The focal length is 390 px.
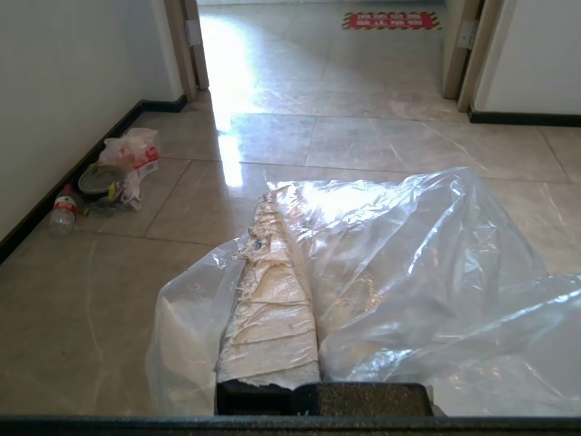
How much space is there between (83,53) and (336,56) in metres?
1.316

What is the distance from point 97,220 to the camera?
1.149 metres

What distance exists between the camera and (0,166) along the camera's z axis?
1.012 metres

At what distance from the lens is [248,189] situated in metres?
1.249

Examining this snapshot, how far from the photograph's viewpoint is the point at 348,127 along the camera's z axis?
153.4 cm

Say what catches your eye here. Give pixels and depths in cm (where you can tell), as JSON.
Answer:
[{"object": "floor", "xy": [59, 315], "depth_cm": 89.6}, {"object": "trash bag", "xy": [422, 272]}]

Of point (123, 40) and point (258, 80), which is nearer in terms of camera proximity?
point (123, 40)

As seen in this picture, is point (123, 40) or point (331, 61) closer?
point (123, 40)

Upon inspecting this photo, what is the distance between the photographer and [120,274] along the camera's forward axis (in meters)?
0.989

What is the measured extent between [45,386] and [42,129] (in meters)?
0.767

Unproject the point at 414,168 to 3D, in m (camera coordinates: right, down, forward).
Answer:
(0.401, -0.163, 1.310)

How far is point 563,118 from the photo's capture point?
1480 mm

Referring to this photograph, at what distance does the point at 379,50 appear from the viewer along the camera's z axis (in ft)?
7.172

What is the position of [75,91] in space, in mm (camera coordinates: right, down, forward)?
(-723, -424, 1270)

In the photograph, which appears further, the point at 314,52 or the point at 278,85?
the point at 314,52

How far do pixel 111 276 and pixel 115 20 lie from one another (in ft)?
3.388

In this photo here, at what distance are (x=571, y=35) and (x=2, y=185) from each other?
178.3 cm

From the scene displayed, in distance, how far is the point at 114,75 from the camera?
147.4 cm
